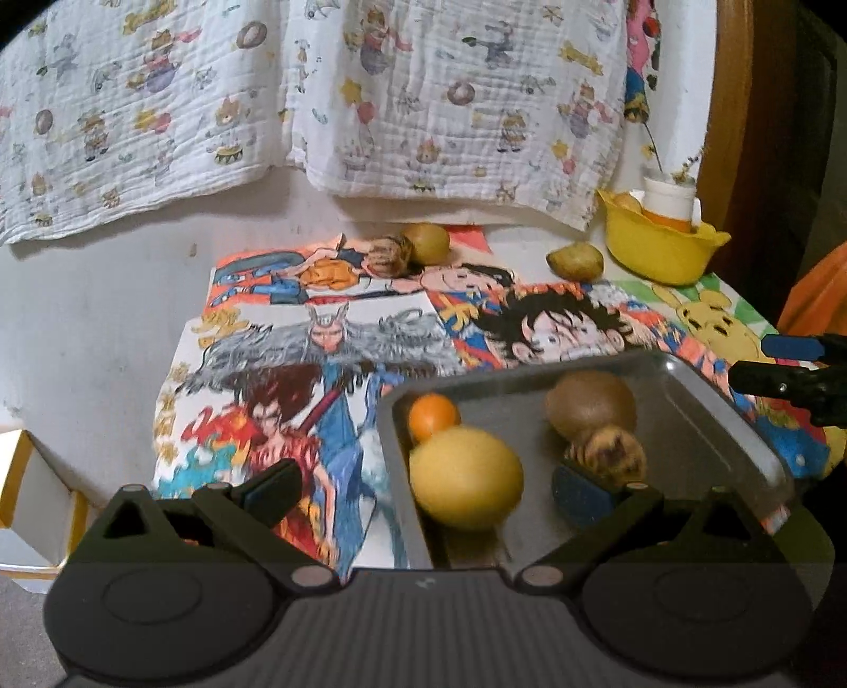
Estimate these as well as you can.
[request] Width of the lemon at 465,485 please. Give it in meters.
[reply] 0.058m
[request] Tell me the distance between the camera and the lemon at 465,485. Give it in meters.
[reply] 0.184m
